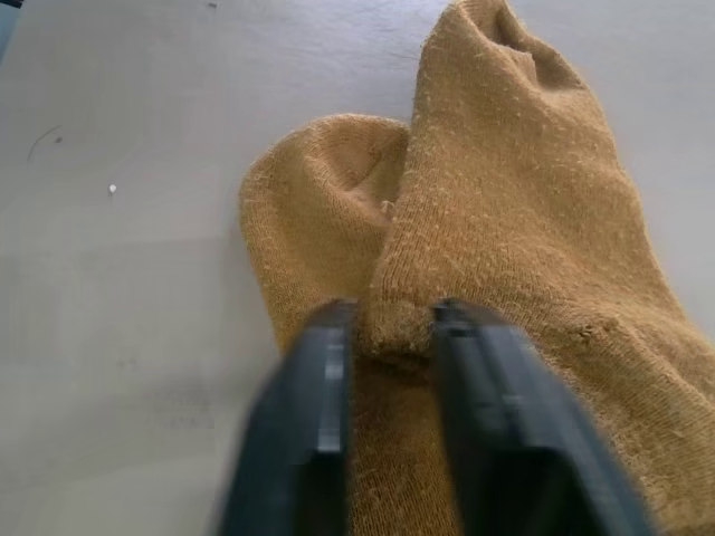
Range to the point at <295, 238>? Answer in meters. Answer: about 0.11 meters
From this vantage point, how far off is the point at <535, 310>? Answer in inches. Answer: about 4 inches
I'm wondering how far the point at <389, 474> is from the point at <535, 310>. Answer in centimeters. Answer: about 5 centimeters
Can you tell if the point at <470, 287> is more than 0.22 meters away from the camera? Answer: nope
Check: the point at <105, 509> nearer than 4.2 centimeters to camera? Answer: nope
